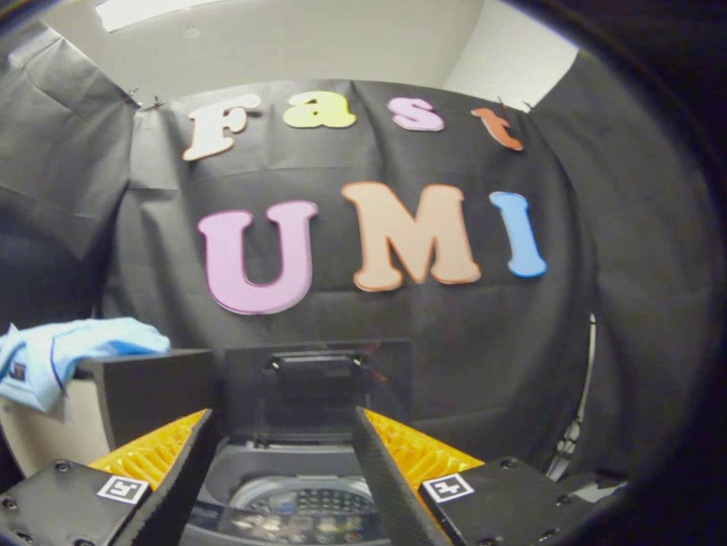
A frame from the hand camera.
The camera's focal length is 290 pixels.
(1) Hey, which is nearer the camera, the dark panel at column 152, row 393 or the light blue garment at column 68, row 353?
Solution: The light blue garment.
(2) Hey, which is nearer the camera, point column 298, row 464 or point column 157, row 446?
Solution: Point column 157, row 446.
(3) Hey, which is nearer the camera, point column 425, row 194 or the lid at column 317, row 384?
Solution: The lid at column 317, row 384.
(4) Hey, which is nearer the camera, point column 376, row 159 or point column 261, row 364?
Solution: Point column 261, row 364.
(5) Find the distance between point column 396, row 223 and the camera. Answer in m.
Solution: ~0.681 m.
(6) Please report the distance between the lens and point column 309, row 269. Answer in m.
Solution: ~0.647 m.
